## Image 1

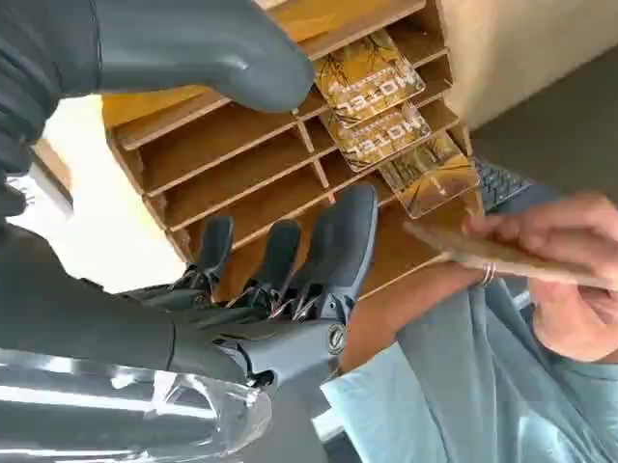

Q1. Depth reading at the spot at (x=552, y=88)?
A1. Around 18 inches.

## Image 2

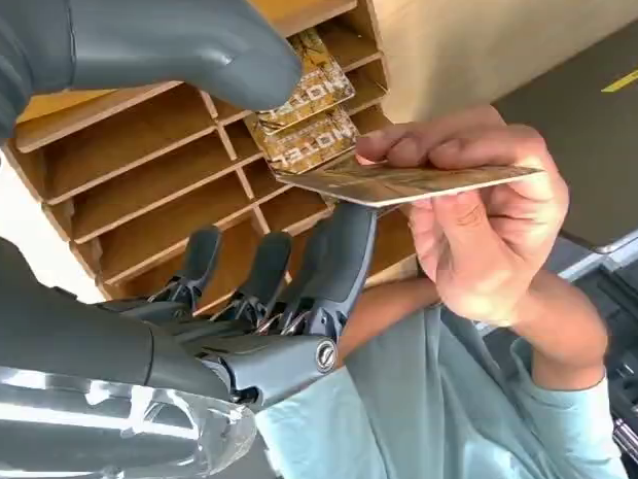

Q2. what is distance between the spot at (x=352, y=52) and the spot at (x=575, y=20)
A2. Around 12 inches.

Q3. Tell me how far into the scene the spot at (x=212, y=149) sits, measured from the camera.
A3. Around 11 inches.

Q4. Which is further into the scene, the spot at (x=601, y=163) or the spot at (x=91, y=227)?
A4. The spot at (x=601, y=163).

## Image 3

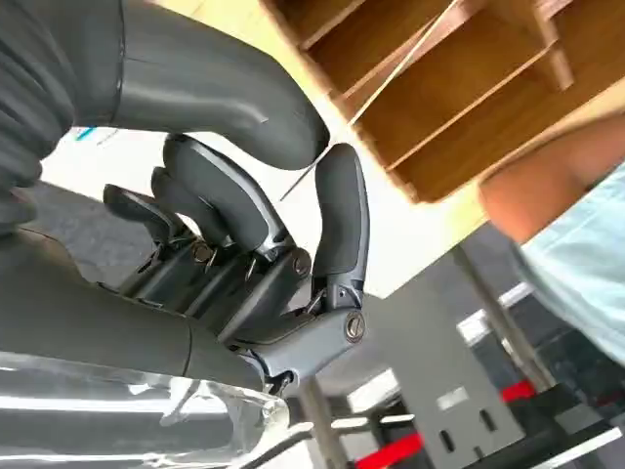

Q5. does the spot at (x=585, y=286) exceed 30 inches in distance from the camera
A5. No.

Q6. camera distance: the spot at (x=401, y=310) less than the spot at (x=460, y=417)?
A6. No.

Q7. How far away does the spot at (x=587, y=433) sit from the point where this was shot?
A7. Around 31 inches.

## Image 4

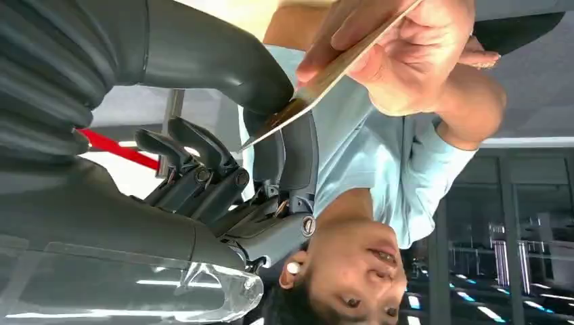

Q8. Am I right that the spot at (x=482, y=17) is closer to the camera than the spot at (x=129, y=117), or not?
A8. Yes.

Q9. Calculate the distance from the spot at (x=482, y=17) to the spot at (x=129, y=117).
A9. Around 117 inches.

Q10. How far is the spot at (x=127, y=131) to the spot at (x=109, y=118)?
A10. Around 8 inches.

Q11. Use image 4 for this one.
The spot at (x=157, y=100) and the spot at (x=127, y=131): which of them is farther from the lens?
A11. The spot at (x=127, y=131).

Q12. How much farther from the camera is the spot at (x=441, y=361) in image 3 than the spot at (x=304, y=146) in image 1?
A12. 28 inches.

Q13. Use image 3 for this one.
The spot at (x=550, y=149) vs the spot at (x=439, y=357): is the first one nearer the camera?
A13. Yes.

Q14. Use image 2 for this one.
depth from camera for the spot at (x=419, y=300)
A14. Around 24 inches.

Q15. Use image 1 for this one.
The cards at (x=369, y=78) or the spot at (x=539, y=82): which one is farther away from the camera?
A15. The spot at (x=539, y=82).

